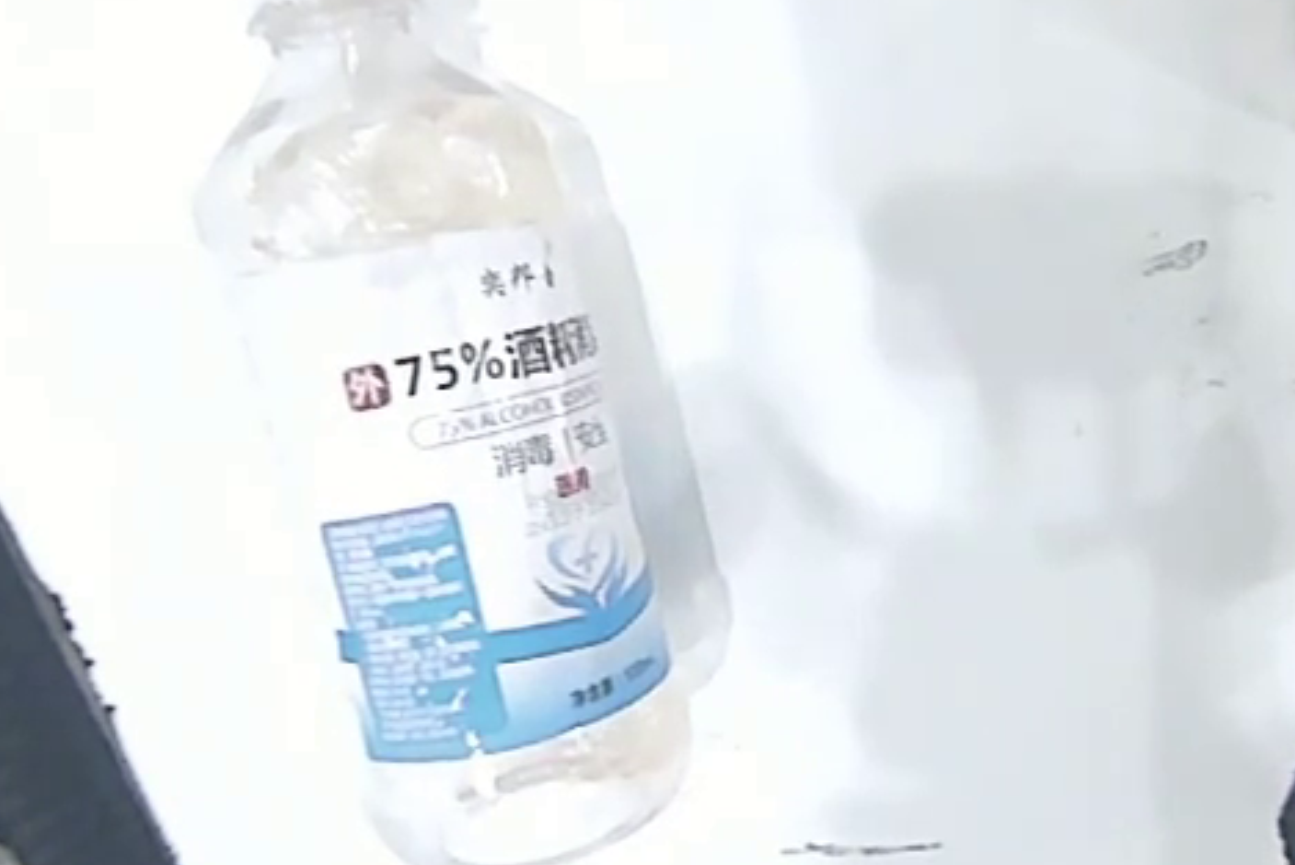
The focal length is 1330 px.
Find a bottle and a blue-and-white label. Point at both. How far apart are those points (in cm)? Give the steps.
Bottle: pixel (382, 211), depth ≈ 22.3 cm
Blue-and-white label: pixel (443, 393), depth ≈ 22.4 cm
Difference in the image plane ≈ 3.2 cm
Depth difference = 22.4 - 22.3 = 0.1 cm
Total distance = √(difference in the image plane² + depth difference²) = √(3.2² + 0.1²) = 3.2 cm
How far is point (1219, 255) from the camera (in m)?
0.27
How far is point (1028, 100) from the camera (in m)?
0.27
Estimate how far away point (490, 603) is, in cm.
23.1
